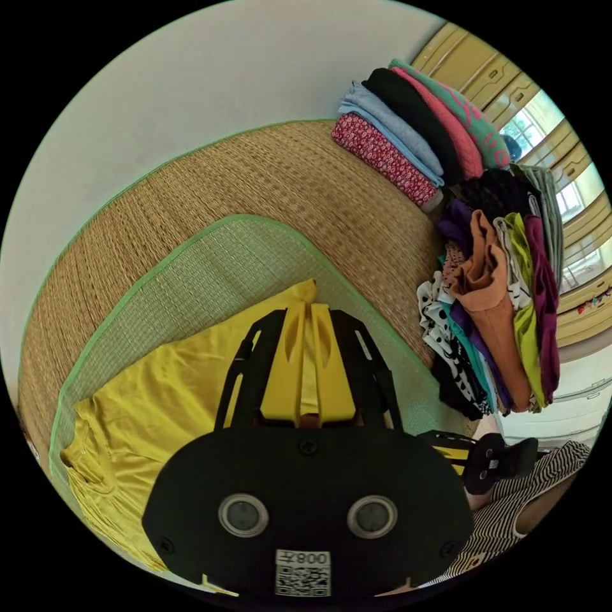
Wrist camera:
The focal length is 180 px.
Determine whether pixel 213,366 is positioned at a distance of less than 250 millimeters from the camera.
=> yep
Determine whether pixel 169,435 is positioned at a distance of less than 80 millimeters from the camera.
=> nope
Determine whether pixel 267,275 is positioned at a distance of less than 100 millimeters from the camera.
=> nope
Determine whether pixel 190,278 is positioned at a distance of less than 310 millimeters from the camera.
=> yep
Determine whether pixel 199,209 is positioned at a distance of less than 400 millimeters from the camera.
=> yep
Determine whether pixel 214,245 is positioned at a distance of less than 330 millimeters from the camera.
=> yep
